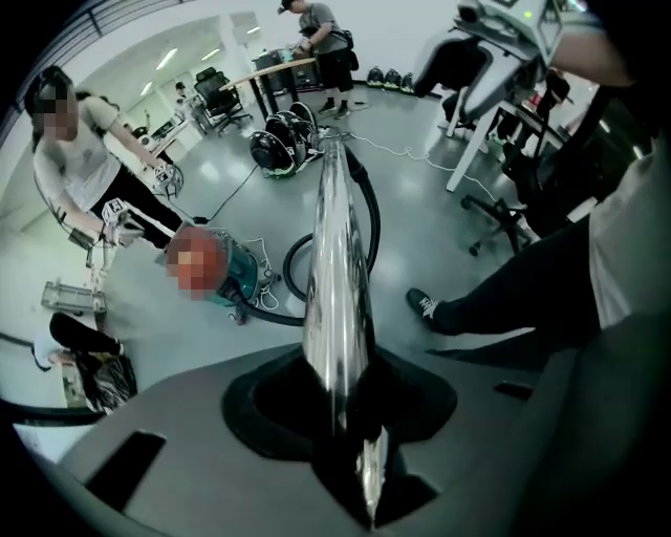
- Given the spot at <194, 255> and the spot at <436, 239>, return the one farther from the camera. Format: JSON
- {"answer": "spot at <436, 239>"}
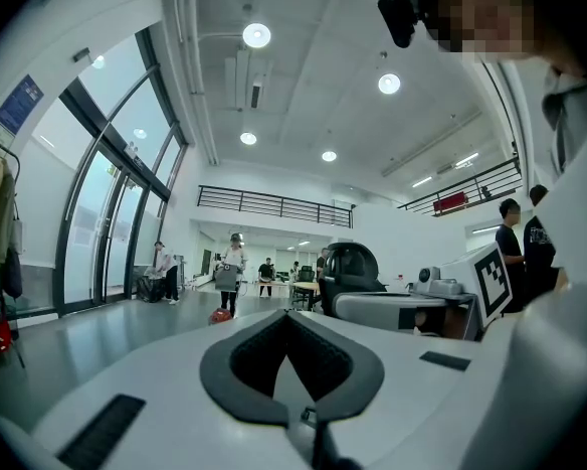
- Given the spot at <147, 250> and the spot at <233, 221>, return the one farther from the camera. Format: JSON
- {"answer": "spot at <233, 221>"}
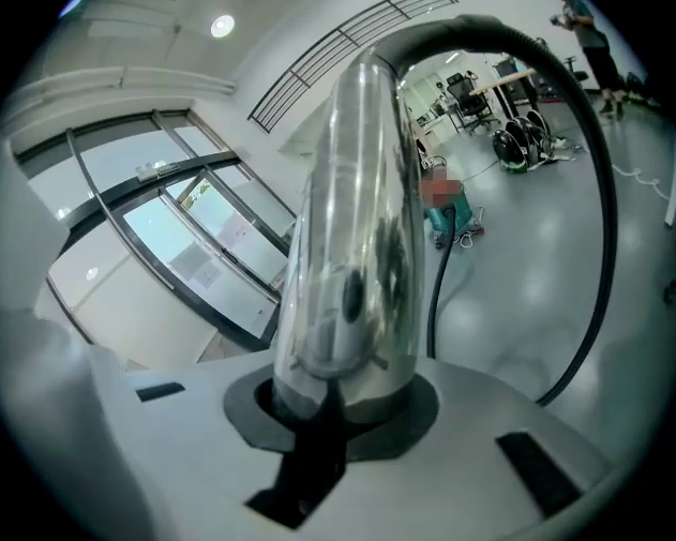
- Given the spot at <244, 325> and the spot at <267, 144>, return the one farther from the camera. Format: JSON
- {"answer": "spot at <267, 144>"}
